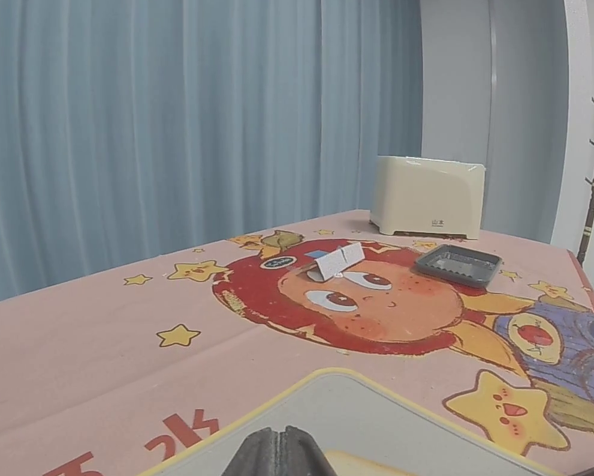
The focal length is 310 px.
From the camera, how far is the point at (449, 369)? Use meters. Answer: 0.212 m
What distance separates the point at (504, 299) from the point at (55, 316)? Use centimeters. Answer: 51.3 cm
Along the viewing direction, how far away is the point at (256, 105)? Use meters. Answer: 1.199 m
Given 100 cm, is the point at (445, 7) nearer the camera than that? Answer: no
